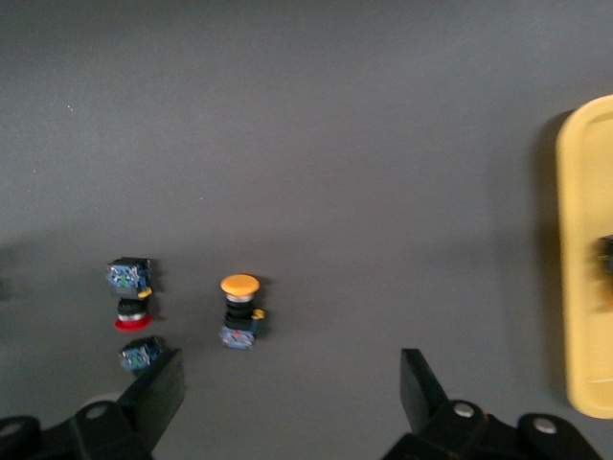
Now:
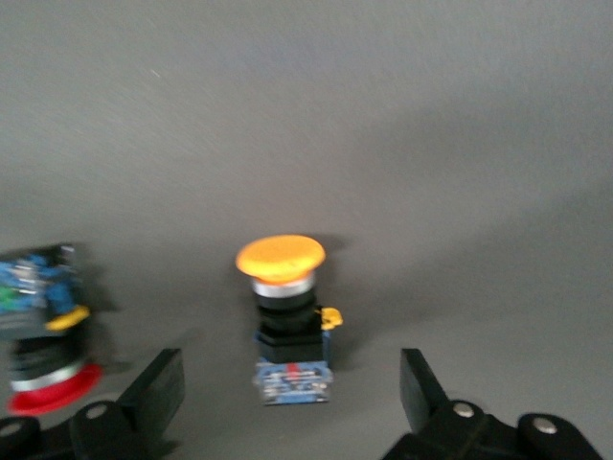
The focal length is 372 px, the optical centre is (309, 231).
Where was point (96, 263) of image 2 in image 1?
[159, 269]
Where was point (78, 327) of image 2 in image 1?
[147, 297]
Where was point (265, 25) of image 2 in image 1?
[250, 189]
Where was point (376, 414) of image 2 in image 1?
[276, 364]
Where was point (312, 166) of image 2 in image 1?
[261, 247]
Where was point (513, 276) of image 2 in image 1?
[345, 311]
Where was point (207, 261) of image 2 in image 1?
[209, 278]
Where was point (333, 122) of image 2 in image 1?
[273, 231]
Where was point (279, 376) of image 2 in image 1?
[230, 334]
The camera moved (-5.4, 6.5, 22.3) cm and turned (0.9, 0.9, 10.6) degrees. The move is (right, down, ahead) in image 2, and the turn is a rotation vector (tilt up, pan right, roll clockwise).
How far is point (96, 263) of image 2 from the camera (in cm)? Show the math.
In image 1: (159, 269)
Lens distortion: small
Without the rotation = (159, 269) rotated by (-0.9, -0.9, -10.6) degrees = (162, 303)
Parallax in x = 162 - 96 = 66 px
Pixels from centre = 162 - 309 = -147 px
Depth = (focal length * move right - pixels from centre * move ahead) / parallax = (372 * (-5.4) - (-147) * 22.3) / 66 = (-2008.8 - (-3278.1)) / 66 = 1269.3 / 66 = 19.2 cm
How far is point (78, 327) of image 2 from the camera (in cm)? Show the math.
In image 1: (147, 297)
Lens distortion: small
Without the rotation = (147, 297) rotated by (-0.9, -0.9, -10.6) degrees = (155, 333)
Parallax in x = 155 - 78 = 77 px
Pixels from centre = 155 - 309 = -154 px
Depth = (focal length * move right - pixels from centre * move ahead) / parallax = (372 * (-5.4) - (-154) * 22.3) / 77 = (-2008.8 - (-3434.2)) / 77 = 1425.4 / 77 = 18.5 cm
